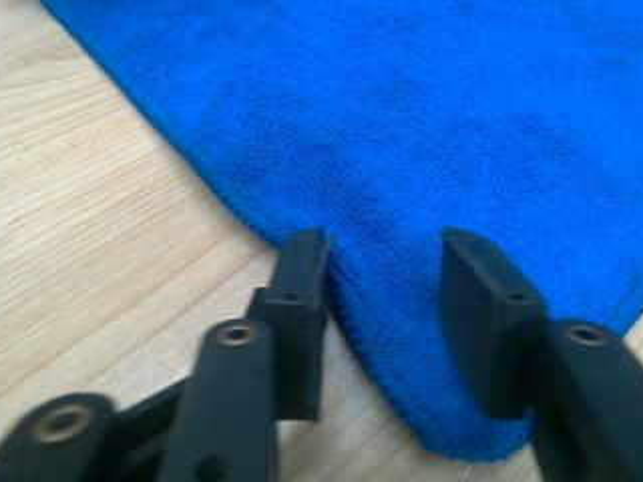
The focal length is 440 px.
- What's the z-distance of point column 631, row 51 from the camera?
A: 14.8 cm
B: 86.3 cm
C: 26.7 cm
D: 48.0 cm
- A
- What's the camera-distance offset of point column 83, row 89 beyond point column 35, row 231?
- 2.6 cm
- depth of point column 17, row 129
A: 14.4 cm
B: 30.1 cm
- A
- Please tell me the depth of point column 463, row 432 as seen from the camera.
A: 5.3 cm
B: 8.2 cm
C: 3.5 cm
- B
- From where this photo was taken, how far away is point column 336, row 456?
A: 9.6 cm
B: 23.8 cm
C: 37.3 cm
D: 15.1 cm
- A
- Roughly how far is point column 631, row 51 from point column 463, row 432 in the actual scene?
A: 9.2 cm
B: 14.8 cm
- B
- Need depth of point column 489, row 97 from the camera.
A: 13.4 cm
B: 5.0 cm
C: 8.2 cm
D: 3.1 cm
- A
